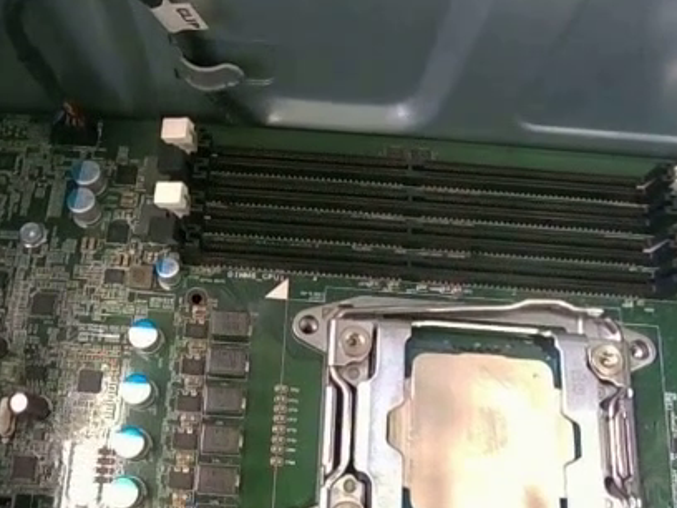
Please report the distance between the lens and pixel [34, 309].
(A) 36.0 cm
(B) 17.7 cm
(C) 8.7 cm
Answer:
B
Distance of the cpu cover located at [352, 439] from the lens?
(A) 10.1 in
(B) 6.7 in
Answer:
B
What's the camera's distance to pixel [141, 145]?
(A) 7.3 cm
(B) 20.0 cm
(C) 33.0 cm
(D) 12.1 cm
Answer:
B
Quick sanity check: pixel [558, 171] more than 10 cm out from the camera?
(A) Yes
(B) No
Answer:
A
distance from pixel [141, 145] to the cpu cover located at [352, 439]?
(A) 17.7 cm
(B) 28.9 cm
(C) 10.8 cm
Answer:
C
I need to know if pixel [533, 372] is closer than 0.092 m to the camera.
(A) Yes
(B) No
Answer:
B
